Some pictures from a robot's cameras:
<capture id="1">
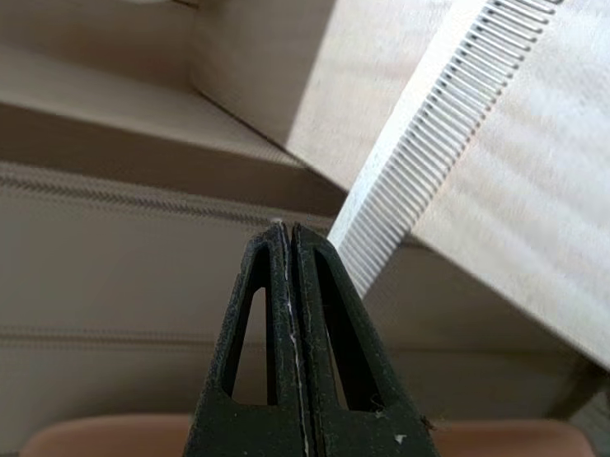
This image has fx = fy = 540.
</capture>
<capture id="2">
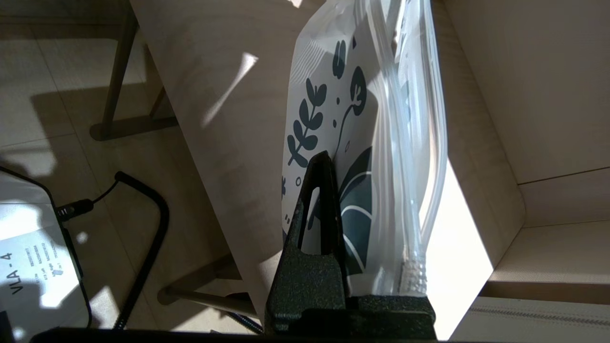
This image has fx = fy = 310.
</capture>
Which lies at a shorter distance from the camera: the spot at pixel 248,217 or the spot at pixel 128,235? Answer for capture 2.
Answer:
The spot at pixel 248,217.
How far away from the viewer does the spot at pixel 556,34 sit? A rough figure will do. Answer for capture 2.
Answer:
333 mm.
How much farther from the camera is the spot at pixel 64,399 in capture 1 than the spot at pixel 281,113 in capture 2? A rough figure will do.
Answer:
224 mm.
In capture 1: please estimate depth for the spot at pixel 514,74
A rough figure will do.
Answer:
124 mm.
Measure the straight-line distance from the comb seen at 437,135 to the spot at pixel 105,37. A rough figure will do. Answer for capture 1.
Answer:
209 mm.
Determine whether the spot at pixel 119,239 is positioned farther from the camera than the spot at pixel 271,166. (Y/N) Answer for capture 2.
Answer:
Y.
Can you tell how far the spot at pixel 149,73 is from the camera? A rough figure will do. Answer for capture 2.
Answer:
937 mm.
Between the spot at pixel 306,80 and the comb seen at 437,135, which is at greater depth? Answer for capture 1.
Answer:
The spot at pixel 306,80.
